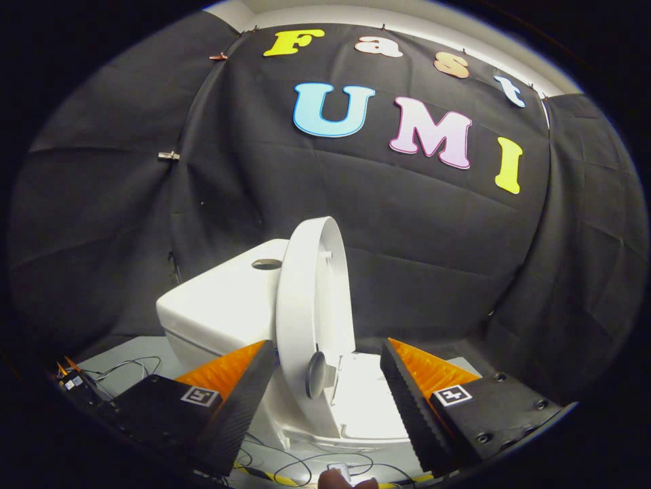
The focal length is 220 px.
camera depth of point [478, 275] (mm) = 858
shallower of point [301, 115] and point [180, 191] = point [301, 115]
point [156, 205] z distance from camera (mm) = 822
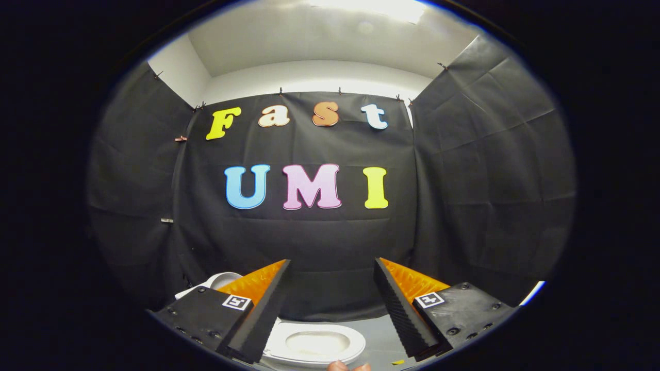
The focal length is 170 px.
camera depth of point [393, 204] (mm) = 1031
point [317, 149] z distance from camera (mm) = 1069
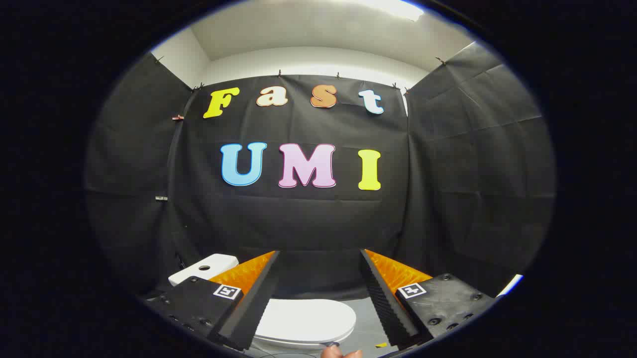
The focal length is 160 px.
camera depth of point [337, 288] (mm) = 971
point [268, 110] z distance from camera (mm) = 1002
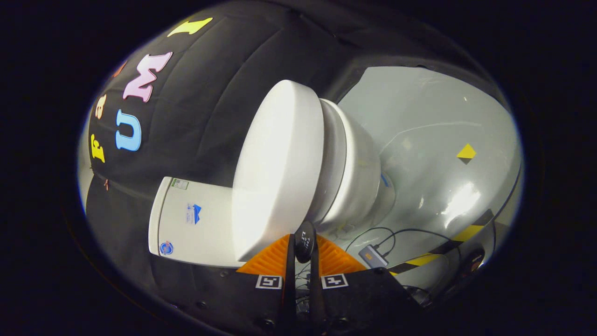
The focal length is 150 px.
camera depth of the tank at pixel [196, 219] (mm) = 370
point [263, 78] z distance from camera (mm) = 653
